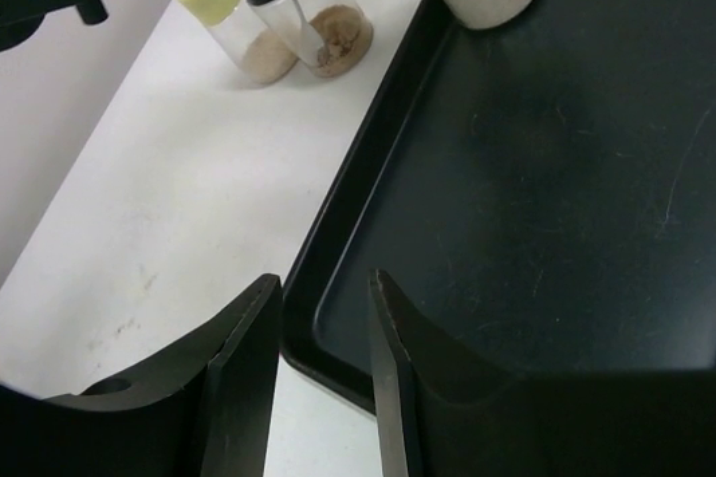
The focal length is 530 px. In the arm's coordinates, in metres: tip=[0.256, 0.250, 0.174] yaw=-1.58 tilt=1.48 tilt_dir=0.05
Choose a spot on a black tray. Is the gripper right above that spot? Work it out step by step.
Black tray: pixel (551, 176)
Spot straight below the gripper: (509, 399)
Gap right in the picture ≈ 0.047 m
Gap up in the picture ≈ 0.113 m
Picture right, in the arm's axes = (cos(yaw), sin(yaw)) = (cos(-1.58), sin(-1.58)) = (-0.009, -1.000)
Picture up, in the arm's axes = (-sin(yaw), cos(yaw)) = (1.000, -0.009)
Move = gap right × picture right + gap up × picture up = 0.047 × (-0.009, -1.000) + 0.113 × (1.000, -0.009) = (0.113, -0.048) m
Goal = tip + move = (0.256, 0.250) + (0.113, -0.048) = (0.369, 0.202) m
Distance to move = √(0.113² + (-0.048)²) = 0.123 m
Lined up (within 0.02 m)? 0.123 ≥ 0.02, so no
